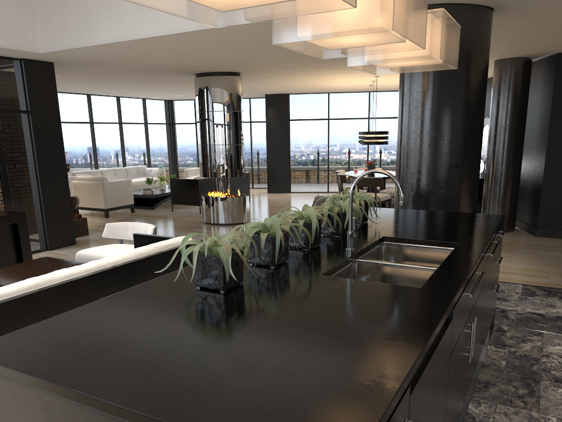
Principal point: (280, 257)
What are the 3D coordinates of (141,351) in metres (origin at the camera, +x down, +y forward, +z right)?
(0.27, 1.37, -0.40)

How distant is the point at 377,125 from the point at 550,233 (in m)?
6.76

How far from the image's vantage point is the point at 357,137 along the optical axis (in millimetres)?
13478

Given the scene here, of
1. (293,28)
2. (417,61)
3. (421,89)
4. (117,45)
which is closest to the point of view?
(293,28)

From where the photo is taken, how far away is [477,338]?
2.64 metres

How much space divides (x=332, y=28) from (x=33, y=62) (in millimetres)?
6346

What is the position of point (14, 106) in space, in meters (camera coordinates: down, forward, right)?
(-2.10, 6.76, -3.72)

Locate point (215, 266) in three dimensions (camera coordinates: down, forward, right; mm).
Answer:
(36, 1856, -249)

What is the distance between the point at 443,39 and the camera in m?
2.66

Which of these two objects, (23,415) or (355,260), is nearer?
(23,415)

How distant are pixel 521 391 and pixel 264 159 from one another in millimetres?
13096

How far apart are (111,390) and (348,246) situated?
1543 millimetres

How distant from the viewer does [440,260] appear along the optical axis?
2706 millimetres

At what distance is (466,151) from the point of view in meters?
4.61

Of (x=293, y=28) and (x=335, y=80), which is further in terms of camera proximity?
(x=335, y=80)

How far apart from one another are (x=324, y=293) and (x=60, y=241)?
265 inches

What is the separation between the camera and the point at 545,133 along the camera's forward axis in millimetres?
7449

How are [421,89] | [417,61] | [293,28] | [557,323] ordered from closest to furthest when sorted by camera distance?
[293,28]
[417,61]
[557,323]
[421,89]

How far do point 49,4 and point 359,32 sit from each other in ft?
18.7

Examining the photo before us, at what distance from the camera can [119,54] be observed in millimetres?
6548

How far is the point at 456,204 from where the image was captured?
4.70 meters

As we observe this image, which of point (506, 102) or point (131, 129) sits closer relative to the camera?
point (506, 102)

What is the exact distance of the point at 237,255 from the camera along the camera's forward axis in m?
1.92
